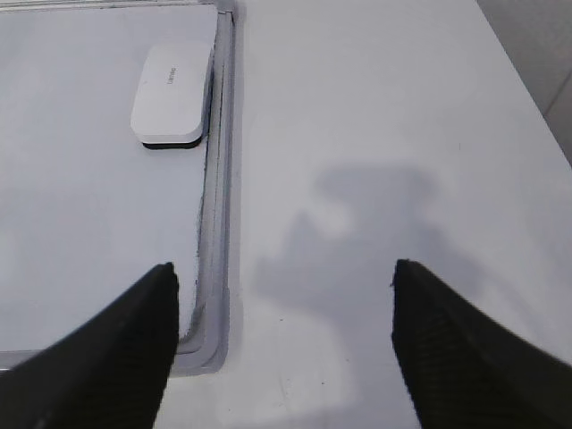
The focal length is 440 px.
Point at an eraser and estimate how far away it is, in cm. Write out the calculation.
Location: (172, 93)
Edges: (138, 87), (208, 96)
Size in the image = √((208 − 138)² + (96 − 87)²) = 71 px
True size ≈ 6.4 cm
Depth = focal length × true size ÷ size in the image = 440 × 6.4 ÷ 71 = 39.7 cm
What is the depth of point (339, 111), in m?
0.438
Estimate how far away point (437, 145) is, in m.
0.409
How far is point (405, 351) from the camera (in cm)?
11.0
